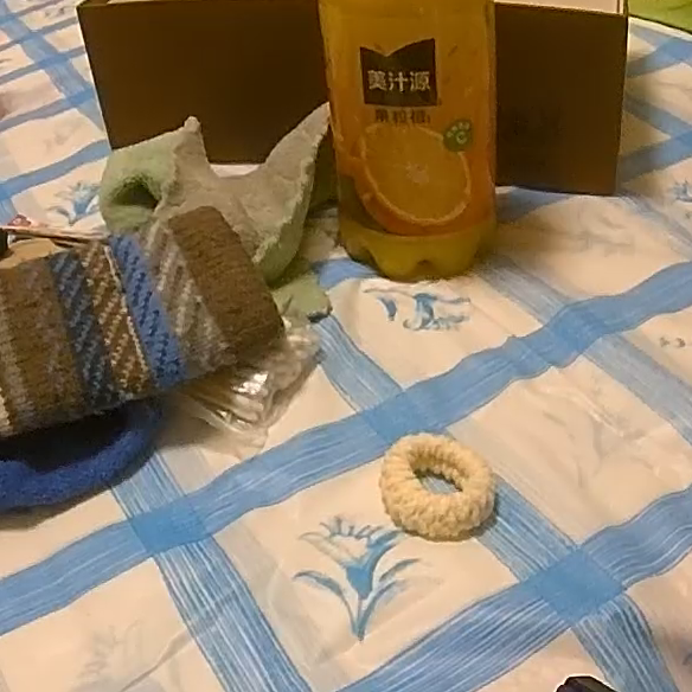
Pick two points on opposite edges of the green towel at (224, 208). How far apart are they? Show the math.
Physical size: about 11.2 cm
Edges: (101, 207), (309, 209)
Apparent size = sqrt((309 - 101)^2 + (209 - 207)^2) = 208 px
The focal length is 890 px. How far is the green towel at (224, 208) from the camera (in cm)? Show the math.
Distance = focal length * physical size / apparent size = 890 * 11.2 / 208 = 47.9 cm
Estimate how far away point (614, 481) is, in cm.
34.3
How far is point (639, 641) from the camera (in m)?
0.289
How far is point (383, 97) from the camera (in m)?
0.392
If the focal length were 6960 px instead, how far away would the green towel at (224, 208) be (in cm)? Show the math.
Distance = focal length * physical size / apparent size = 6960 * 11.2 / 208 = 374.8 cm
